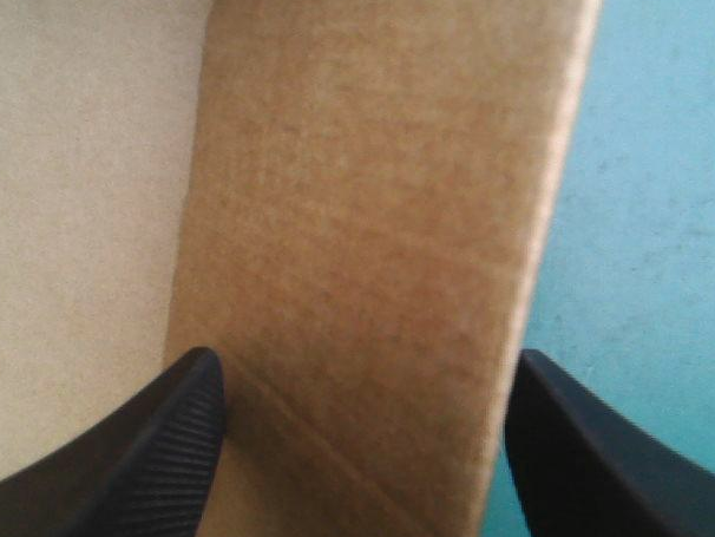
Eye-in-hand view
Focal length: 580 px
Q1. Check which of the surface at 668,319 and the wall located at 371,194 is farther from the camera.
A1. The surface at 668,319

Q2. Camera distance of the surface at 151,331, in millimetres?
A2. 184 millimetres

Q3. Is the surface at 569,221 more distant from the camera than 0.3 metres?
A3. No

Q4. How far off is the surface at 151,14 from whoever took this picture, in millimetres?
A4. 168 millimetres

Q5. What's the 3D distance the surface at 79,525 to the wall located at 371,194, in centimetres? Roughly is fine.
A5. 6 centimetres

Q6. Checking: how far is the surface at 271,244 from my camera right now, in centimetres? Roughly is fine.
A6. 12 centimetres

